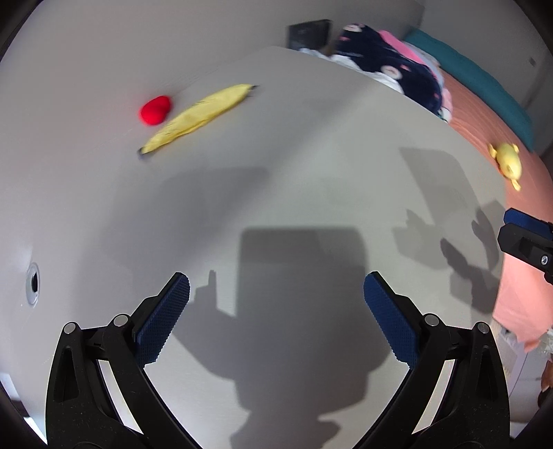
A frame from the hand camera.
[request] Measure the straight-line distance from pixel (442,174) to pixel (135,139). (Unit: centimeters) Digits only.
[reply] 38.1
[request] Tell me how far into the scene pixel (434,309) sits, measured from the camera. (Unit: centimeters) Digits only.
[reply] 13.5
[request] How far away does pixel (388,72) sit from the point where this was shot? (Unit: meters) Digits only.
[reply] 0.348
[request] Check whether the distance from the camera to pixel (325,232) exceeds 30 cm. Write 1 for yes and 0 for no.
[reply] 0
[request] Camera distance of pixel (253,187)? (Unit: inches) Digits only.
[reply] 7.2
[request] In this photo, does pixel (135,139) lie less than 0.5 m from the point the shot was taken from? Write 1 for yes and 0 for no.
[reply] 1
